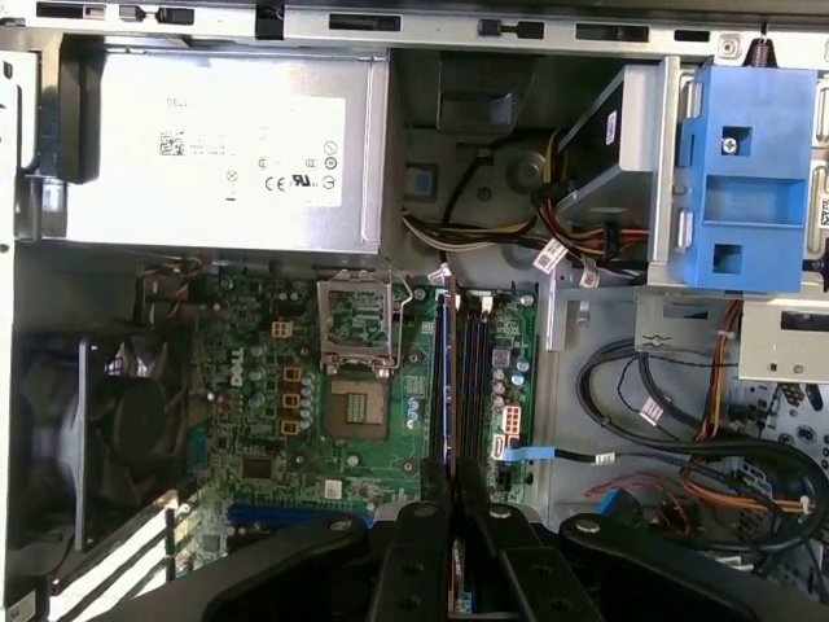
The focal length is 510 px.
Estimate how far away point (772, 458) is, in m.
0.298
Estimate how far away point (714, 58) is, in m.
0.189
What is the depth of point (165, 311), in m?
0.301
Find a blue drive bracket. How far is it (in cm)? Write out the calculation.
Location: (741, 184)
Opposite edges: (735, 289), (750, 68)
Span in the image = √((750 − 735)² + (289 − 68)²) = 222 px
Actual span ≈ 8.1 cm
Distance from the camera = focal length × actual span / span in the image = 510 × 8.1 / 222 = 18.6 cm
